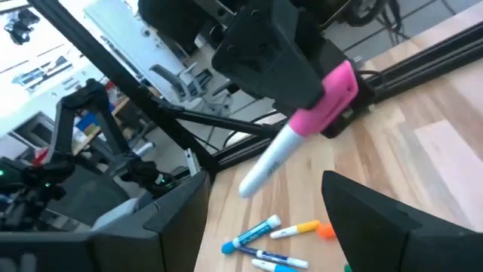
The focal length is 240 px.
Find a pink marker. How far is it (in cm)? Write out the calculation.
Location: (309, 122)
Endpoints: (239, 194), (353, 73)
Size in pixels = sqrt((353 - 239)^2 + (194 - 73)^2) = 166 px
Actual size: about 8.1 cm
Depth = focal length * actual size / size in pixels = 240 * 8.1 / 166 = 11.7 cm
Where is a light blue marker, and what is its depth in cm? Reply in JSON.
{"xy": [272, 222], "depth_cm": 41.1}
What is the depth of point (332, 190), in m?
0.094
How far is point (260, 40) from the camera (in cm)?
15.0
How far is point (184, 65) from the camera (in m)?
4.322
